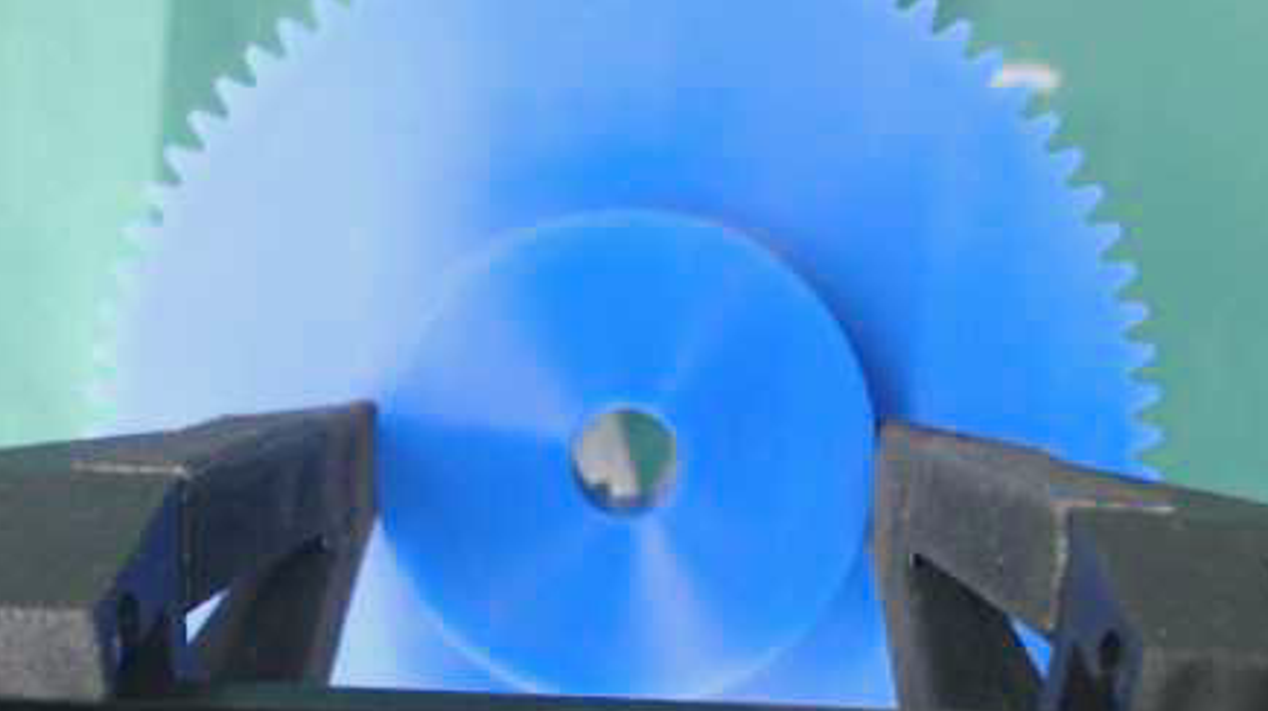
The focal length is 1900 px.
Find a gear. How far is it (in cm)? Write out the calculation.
Location: (587, 167)
Endpoints: (135, 285), (1131, 323)
Size in pixels = √((1131 - 135)² + (323 - 285)²) = 997 px
True size ≈ 9.4 cm
Distance = focal length · true size / size in pixels = 1900 · 9.4 / 997 = 17.9 cm
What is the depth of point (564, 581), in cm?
18.1
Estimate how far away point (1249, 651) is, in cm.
11.9
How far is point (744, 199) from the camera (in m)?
0.18
